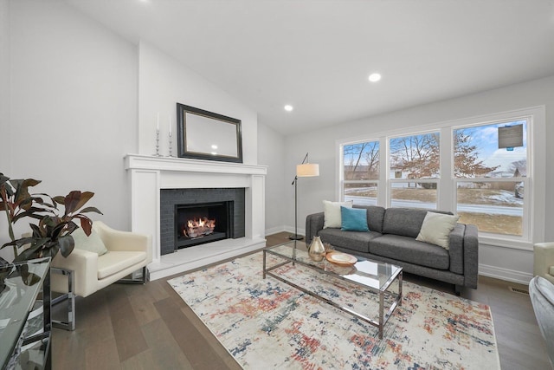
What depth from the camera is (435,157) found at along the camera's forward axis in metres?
3.21

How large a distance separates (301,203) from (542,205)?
3.43 m

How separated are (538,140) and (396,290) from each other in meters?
2.36

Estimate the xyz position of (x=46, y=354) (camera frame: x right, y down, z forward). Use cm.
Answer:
(-121, 89, 111)

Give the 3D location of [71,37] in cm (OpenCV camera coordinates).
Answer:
(-239, -171, 246)

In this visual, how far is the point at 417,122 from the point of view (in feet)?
10.8

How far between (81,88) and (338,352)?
3.73 metres

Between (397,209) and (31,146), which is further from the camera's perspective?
(397,209)

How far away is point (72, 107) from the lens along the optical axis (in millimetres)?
2459

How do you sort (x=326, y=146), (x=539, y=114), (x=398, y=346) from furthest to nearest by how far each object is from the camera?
1. (x=326, y=146)
2. (x=539, y=114)
3. (x=398, y=346)

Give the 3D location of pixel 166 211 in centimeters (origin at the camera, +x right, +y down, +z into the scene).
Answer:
(-159, 39, 305)

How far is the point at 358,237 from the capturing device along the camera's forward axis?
9.52 feet

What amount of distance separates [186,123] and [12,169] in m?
1.83

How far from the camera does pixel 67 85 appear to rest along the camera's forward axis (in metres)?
2.43

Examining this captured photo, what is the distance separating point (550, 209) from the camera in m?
2.35

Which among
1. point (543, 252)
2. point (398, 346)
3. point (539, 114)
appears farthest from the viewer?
point (539, 114)

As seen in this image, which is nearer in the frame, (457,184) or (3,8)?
(3,8)

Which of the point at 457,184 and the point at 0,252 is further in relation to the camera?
the point at 457,184

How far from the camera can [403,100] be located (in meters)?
3.13

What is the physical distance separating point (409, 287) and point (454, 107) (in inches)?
98.6

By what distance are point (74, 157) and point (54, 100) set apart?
2.07 feet

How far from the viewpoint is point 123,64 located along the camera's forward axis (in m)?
2.82

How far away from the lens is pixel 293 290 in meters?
2.27
